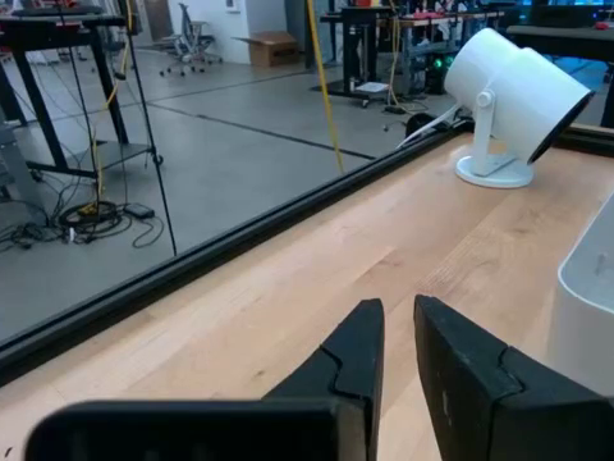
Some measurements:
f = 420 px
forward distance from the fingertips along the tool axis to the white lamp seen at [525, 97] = 40.3 centimetres
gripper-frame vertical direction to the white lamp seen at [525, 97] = Up
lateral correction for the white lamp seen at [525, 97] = Right
